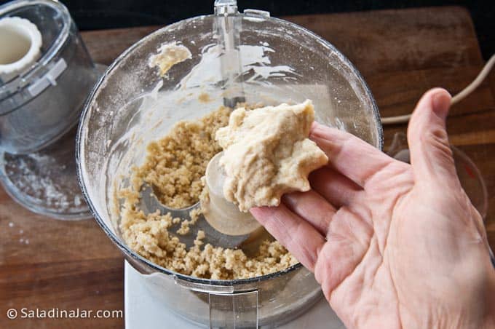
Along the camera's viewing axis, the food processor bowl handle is 53.5 centimeters out.
